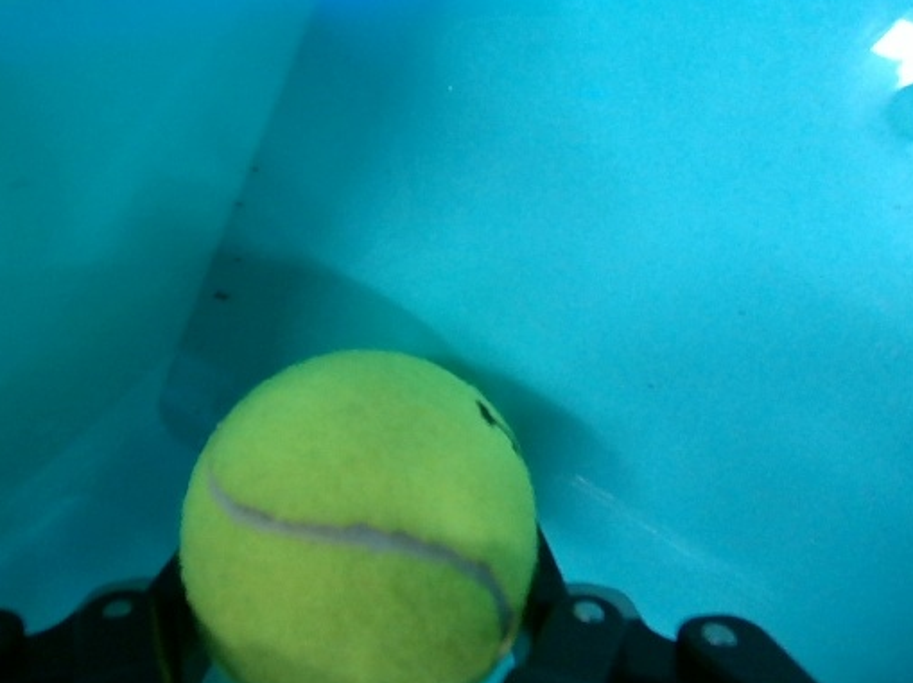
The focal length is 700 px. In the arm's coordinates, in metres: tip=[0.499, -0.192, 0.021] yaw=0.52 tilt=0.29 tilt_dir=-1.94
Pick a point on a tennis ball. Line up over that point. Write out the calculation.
Tennis ball: at (359, 529)
Going straight down, the gripper lands at: (395, 500)
Gap right in the picture ≈ 0.013 m (measured parallel to the ground, though from here the point appears left of the landing spot)
Gap up in the picture ≈ 0.040 m (measured parallel to the ground, though from here the point appears below the landing spot)
Picture right, in the arm's axes = (cos(yaw), sin(yaw)) = (cos(0.52), sin(0.52)) = (0.868, 0.497)
Picture up, in the arm's axes = (-sin(yaw), cos(yaw)) = (-0.497, 0.868)
Move = gap right × picture right + gap up × picture up = 0.013 × (0.868, 0.497) + 0.040 × (-0.497, 0.868) = (-0.009, 0.041) m
Goal = tip + move = (0.499, -0.192) + (-0.009, 0.041) = (0.490, -0.151) m
Length of the move = √((-0.009)² + 0.041²) = 0.042 m
Lined up before moving (within 0.02 m)? 0.042 ≥ 0.02, so no
